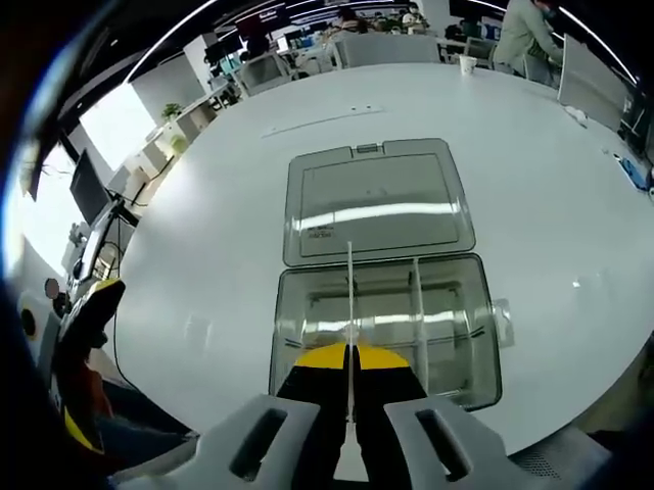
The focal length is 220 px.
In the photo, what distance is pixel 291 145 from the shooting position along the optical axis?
38.2cm

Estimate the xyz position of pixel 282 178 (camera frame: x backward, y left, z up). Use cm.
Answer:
(-32.5, 9.8, 11.4)

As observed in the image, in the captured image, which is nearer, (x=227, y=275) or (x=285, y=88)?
(x=227, y=275)

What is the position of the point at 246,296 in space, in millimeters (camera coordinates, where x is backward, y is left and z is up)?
(-223, 110, -55)

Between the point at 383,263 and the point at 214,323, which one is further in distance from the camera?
the point at 214,323

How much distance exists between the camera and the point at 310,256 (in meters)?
0.19

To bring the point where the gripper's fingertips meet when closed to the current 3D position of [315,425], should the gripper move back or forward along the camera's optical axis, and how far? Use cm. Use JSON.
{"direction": "back", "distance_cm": 8.0}

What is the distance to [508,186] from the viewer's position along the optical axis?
22.3 cm

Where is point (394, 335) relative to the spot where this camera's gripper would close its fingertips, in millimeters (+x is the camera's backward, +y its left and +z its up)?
(-43, -33, -19)

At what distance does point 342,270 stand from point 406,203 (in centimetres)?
8.1

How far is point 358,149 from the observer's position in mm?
200

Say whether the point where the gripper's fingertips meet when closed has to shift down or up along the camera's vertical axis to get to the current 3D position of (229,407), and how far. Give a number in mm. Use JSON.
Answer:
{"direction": "down", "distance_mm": 113}

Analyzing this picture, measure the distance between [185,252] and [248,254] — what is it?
0.501 feet

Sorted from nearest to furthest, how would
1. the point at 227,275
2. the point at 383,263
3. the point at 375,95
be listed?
the point at 383,263
the point at 227,275
the point at 375,95

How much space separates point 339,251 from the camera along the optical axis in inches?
7.26

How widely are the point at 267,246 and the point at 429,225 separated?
0.616ft

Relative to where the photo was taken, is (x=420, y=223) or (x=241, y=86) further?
(x=241, y=86)

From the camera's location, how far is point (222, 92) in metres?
2.47

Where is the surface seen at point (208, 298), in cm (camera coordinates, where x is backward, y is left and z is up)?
(-23.3, 17.3, -6.5)

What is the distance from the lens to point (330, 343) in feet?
0.58

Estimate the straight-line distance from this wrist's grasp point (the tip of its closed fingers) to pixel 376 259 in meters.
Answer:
0.06

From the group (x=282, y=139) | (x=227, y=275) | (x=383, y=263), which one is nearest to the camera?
(x=383, y=263)

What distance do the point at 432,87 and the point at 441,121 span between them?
26.0 cm

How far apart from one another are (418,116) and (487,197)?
0.795 ft

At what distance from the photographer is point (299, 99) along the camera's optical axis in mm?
557

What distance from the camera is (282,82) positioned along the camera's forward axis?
1442mm

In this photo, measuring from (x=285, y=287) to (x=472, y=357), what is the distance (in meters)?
0.17
